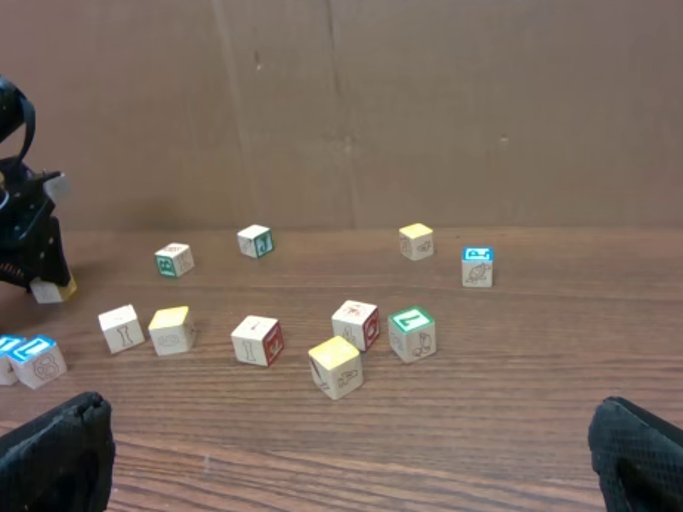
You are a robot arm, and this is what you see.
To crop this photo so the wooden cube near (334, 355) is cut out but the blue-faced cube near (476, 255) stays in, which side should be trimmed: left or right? left
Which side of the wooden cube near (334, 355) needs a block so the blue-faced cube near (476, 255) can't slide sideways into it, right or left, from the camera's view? right
